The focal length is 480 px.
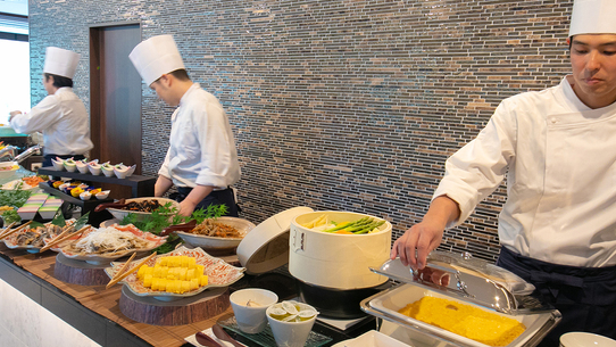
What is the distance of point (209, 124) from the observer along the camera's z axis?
8.74 feet

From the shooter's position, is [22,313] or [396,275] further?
[22,313]

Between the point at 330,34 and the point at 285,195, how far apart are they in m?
1.28

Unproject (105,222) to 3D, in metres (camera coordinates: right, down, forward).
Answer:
(-0.89, 0.21, 2.10)

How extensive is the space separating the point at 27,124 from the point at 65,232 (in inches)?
102

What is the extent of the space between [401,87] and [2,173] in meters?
2.62

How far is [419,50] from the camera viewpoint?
297cm

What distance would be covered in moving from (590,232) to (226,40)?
10.9 feet

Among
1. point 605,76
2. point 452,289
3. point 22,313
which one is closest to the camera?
point 452,289

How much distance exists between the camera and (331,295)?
136 cm

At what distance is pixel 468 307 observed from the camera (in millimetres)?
1230

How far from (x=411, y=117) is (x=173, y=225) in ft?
5.70

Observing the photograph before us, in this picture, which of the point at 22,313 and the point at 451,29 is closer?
the point at 22,313

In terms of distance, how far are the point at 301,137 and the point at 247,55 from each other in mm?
887

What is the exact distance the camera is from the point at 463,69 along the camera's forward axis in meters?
2.80

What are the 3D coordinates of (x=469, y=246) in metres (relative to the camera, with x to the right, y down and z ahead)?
(0.96, 0.43, 2.88)

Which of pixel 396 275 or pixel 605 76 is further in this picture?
pixel 605 76

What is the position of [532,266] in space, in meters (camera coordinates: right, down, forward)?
(0.73, 0.30, 1.58)

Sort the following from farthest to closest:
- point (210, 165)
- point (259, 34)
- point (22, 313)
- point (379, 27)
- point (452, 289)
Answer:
1. point (259, 34)
2. point (379, 27)
3. point (210, 165)
4. point (22, 313)
5. point (452, 289)

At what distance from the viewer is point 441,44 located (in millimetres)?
2873

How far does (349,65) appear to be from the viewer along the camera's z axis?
10.9 feet

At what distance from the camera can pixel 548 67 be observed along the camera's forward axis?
99.1 inches

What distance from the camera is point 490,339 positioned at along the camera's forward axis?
3.45ft
